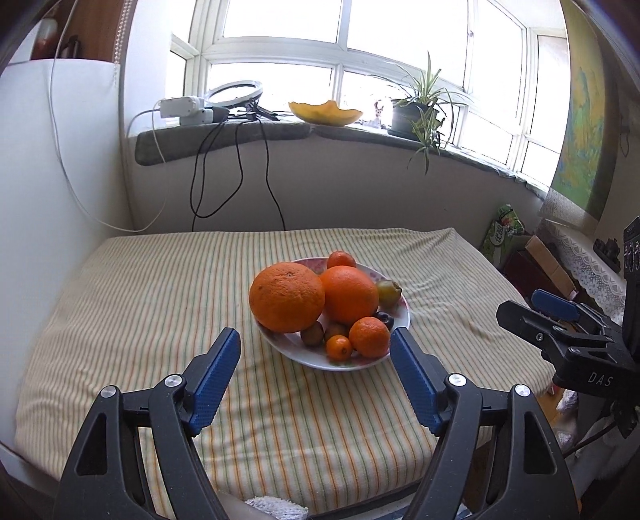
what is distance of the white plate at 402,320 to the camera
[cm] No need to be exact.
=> ~26 cm
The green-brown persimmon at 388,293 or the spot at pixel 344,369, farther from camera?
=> the green-brown persimmon at 388,293
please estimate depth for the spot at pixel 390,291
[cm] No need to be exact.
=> ~27 cm
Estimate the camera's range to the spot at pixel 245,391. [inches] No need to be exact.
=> ~8 in
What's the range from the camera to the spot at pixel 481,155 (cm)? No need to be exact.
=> ~140 cm
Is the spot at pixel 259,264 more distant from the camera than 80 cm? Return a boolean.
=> false
